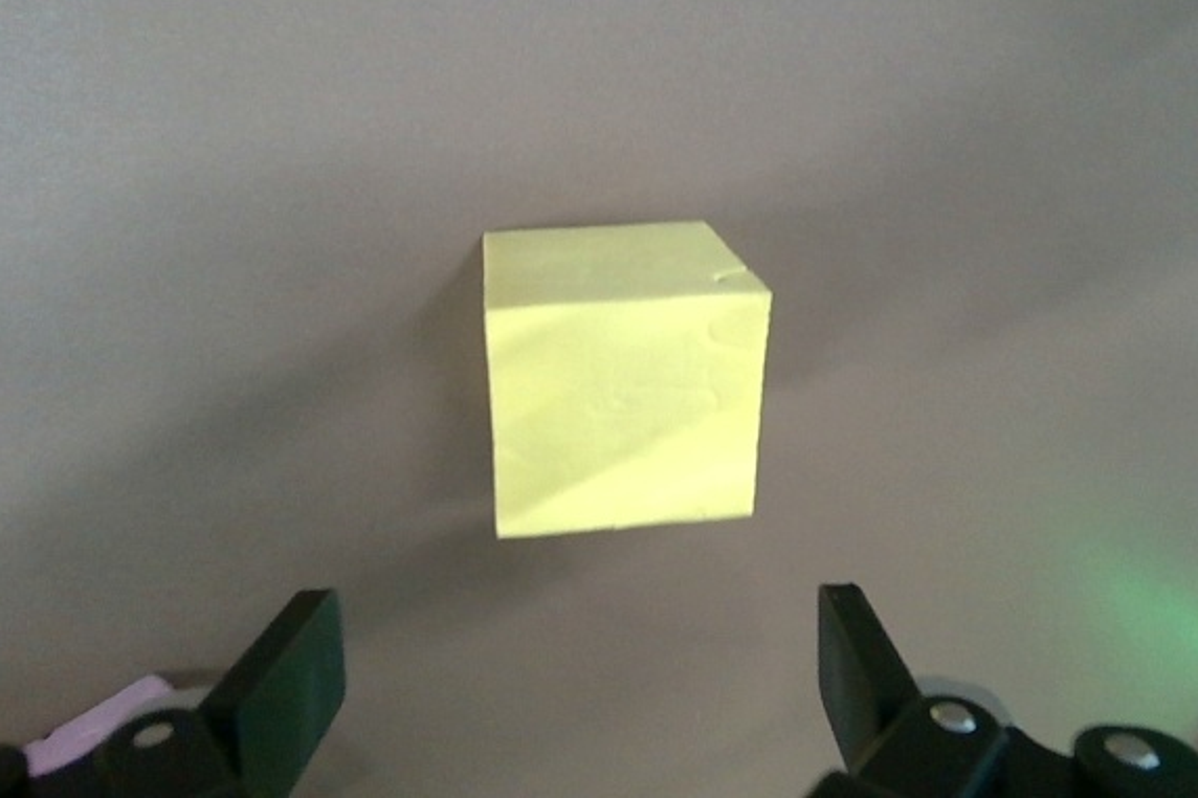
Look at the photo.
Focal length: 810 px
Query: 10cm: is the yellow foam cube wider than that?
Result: no
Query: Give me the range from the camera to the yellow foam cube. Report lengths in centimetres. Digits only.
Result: 17.5
